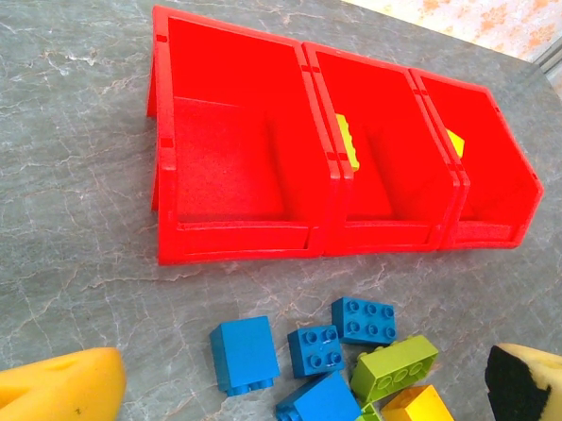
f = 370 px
To tow the long lime green lego at 387,370 toward the nearer side edge of the picture, do you pull it right?
1: no
2: yes
Answer: 2
After swapping the positions of the long lime green lego at 387,370 and the big blue brick at 244,354 in an editor, which side of the long lime green lego at 387,370 is the big blue brick at 244,354 on, left or right?
1: left
2: right
Answer: 2
